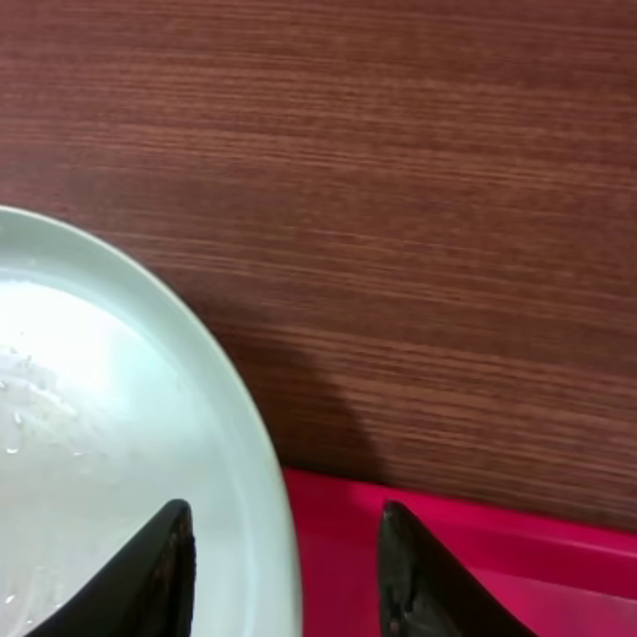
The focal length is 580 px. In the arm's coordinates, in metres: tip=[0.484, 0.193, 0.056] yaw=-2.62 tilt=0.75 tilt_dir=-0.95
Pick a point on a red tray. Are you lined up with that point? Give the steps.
Red tray: pixel (591, 583)
Going straight down, the gripper lands at: (295, 522)
Gap right in the image ≈ 0.070 m
Gap up in the image ≈ -0.014 m
Image right, in the arm's axes = (cos(yaw), sin(yaw)) = (cos(-2.62), sin(-2.62)) = (-0.867, -0.498)
Image up, in the arm's axes = (-sin(yaw), cos(yaw)) = (0.498, -0.867)
Move = gap right × image right + gap up × image up = 0.070 × (-0.867, -0.498) + (-0.014) × (0.498, -0.867) = (-0.068, -0.023) m
New position = tip + move = (0.484, 0.193) + (-0.068, -0.023) = (0.416, 0.170) m
Distance to move = √((-0.068)² + (-0.023)²) = 0.072 m
Lined up (within 0.02 m)? 0.072 ≥ 0.02, so no
